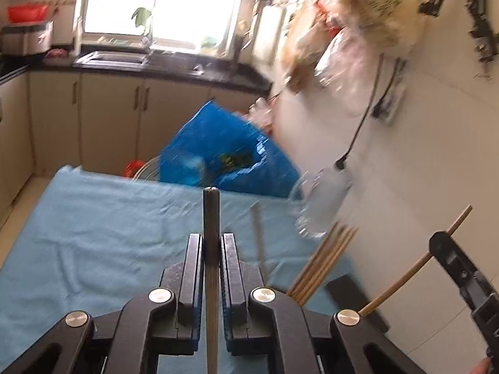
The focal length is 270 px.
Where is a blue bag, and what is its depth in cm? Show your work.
Pixel: (215, 136)
Endpoints: (172, 139), (285, 155)
Span in the image = √((285 - 172)² + (155 - 139)²) = 114 px
True span ≈ 37.8 cm
Distance = focal length × true span / span in the image = 270 × 37.8 / 114 = 89.5 cm
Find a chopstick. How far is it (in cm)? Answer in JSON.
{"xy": [424, 259], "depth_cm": 13.8}
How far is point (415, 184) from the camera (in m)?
0.508
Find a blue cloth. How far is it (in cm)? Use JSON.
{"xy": [97, 242], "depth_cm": 46.0}
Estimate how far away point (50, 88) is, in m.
1.328
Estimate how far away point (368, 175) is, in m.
0.678
